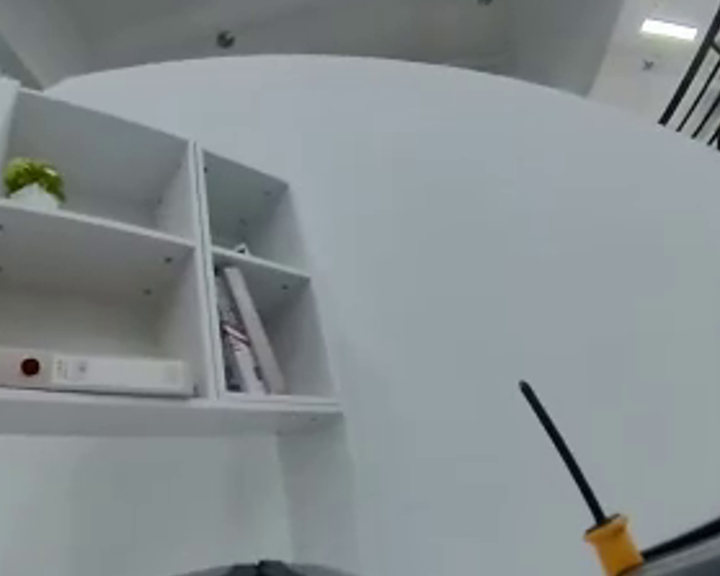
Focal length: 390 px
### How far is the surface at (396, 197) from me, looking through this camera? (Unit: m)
1.221 m

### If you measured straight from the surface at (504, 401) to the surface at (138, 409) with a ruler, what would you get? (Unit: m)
0.802 m

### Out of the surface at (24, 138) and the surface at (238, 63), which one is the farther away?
The surface at (238, 63)

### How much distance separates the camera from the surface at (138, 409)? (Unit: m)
0.464 m

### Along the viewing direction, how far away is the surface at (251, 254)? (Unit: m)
1.053 m

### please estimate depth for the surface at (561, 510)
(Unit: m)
0.785 m

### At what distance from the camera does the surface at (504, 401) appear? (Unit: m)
0.908 m

